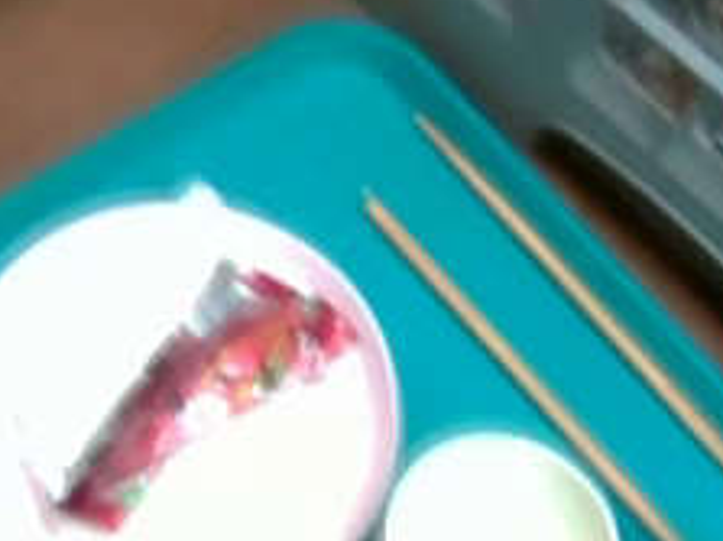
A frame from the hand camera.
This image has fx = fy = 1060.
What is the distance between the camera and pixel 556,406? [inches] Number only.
18.9
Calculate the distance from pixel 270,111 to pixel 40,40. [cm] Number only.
12.2
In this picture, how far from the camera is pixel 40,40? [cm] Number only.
52.0
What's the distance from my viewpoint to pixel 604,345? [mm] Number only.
501
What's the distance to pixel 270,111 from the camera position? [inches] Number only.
20.5
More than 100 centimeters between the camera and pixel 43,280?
no
